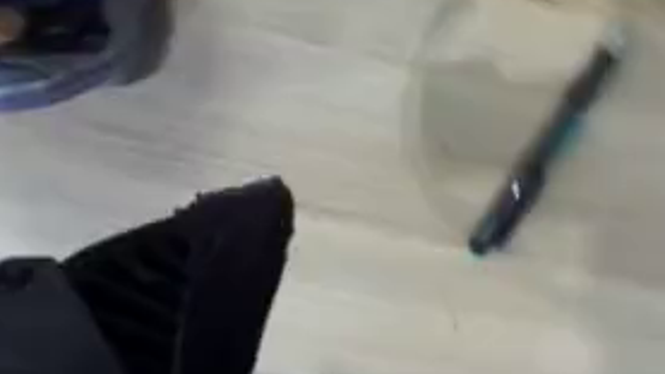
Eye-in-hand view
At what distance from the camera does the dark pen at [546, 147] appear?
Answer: Approximately 446 millimetres.
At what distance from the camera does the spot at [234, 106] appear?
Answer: Approximately 475 millimetres.
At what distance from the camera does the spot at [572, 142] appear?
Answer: Approximately 447 millimetres.
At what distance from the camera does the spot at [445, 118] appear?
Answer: Approximately 457 millimetres.
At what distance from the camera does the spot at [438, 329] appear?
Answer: Approximately 482 millimetres.
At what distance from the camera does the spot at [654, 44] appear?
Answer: Approximately 430 millimetres.
